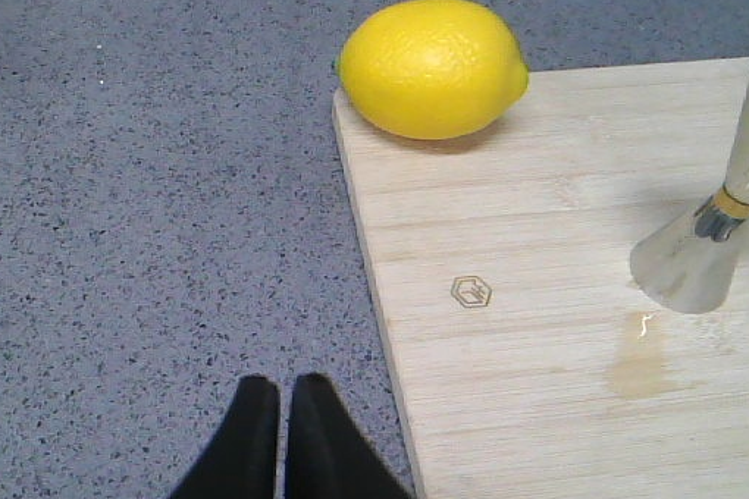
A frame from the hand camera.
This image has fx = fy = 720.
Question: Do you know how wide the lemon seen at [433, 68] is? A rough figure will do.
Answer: About 8 cm

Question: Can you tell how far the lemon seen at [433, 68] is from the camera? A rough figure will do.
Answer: About 32 cm

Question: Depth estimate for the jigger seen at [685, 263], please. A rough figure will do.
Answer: About 30 cm

